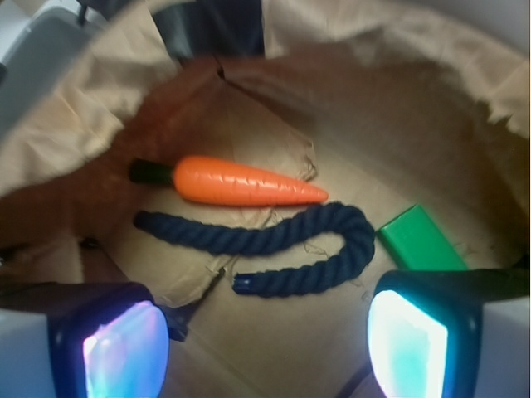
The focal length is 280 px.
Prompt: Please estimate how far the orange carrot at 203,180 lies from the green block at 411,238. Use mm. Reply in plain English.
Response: The straight-line distance between the orange carrot at 203,180 and the green block at 411,238 is 129 millimetres.

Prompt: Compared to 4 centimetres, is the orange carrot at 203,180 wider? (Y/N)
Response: N

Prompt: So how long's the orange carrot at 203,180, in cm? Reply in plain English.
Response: Measured end to end, the orange carrot at 203,180 is approximately 10 centimetres.

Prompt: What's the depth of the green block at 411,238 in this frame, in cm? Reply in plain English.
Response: From the lens, the green block at 411,238 is about 16 centimetres away.

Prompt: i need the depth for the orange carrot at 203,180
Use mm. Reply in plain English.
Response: The orange carrot at 203,180 lies at roughly 167 millimetres from the camera.

